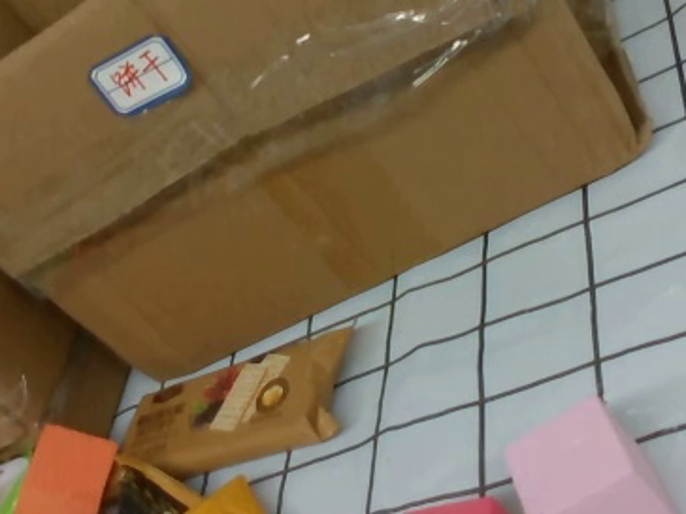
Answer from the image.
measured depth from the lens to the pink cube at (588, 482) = 34.4 cm
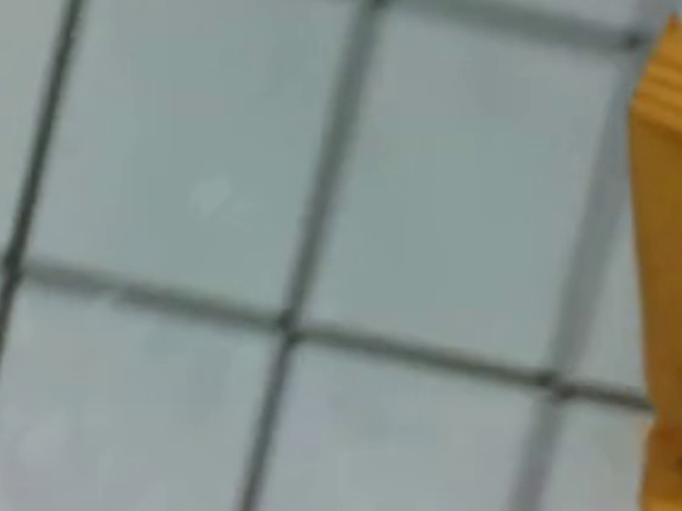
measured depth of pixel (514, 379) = 22.6 cm
